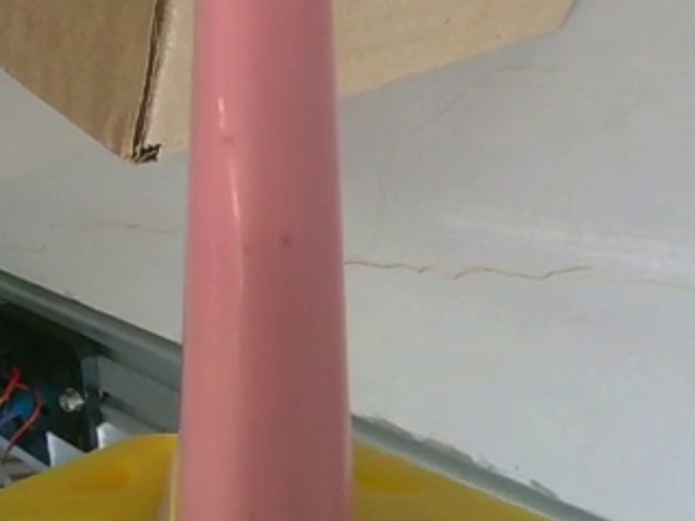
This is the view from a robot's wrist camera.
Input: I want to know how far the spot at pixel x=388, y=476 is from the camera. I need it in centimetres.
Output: 8.6 centimetres.
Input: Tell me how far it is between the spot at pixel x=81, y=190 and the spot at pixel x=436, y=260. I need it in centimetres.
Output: 19.8 centimetres.
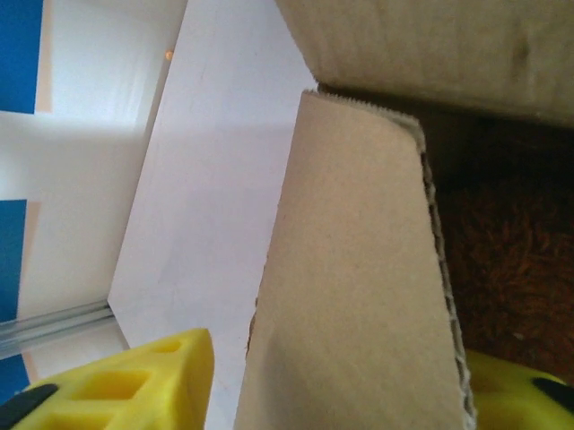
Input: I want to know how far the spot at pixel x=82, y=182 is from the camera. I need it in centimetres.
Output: 48.8 centimetres.
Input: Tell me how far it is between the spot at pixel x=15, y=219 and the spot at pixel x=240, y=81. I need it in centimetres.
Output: 36.2 centimetres.
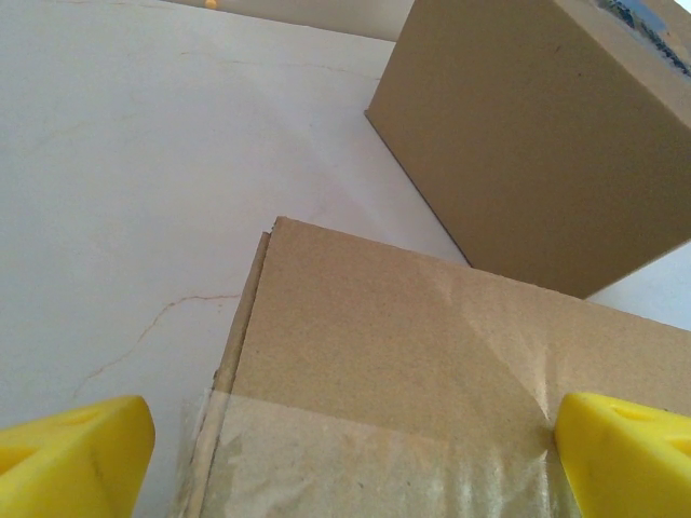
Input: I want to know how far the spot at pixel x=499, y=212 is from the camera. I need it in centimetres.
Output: 29.4 centimetres.
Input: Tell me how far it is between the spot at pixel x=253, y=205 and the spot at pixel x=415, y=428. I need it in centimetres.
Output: 20.1 centimetres.
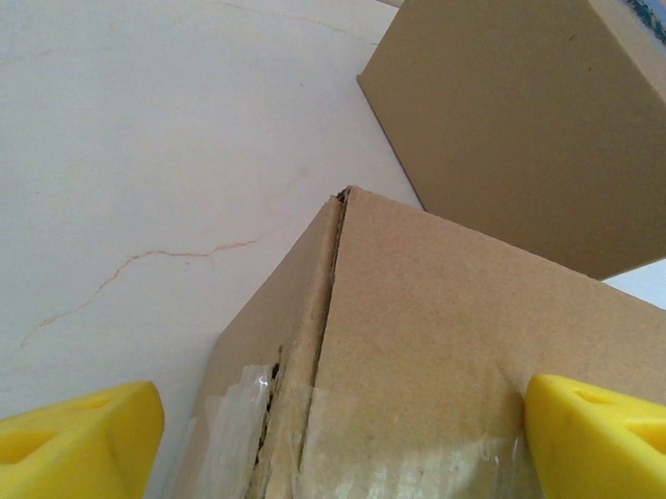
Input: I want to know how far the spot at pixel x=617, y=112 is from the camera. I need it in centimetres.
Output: 19.8 centimetres.
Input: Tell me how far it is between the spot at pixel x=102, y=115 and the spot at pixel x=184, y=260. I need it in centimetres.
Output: 9.3 centimetres.
